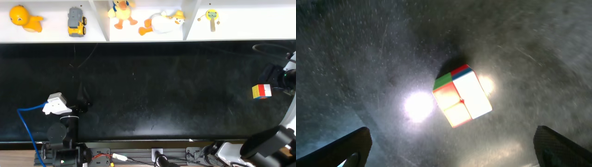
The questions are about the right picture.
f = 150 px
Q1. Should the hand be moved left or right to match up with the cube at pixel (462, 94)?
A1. Right.

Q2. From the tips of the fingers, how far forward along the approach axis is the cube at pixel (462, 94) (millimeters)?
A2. 68 millimeters.

